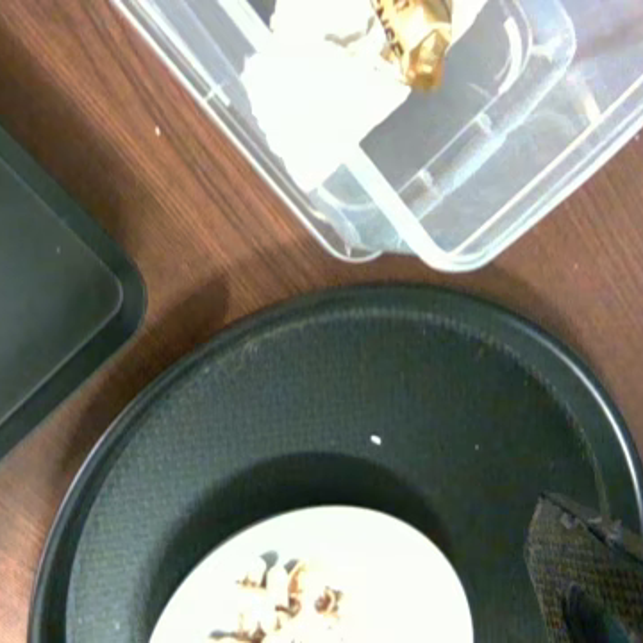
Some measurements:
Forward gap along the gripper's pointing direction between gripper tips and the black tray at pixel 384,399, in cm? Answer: 20.1
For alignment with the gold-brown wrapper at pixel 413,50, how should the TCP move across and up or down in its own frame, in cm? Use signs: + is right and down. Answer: (7.5, -6.8)
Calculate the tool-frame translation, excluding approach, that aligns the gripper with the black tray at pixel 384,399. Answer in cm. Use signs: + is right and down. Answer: (7.4, 10.8)
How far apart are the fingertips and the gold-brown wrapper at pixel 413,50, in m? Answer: 0.247
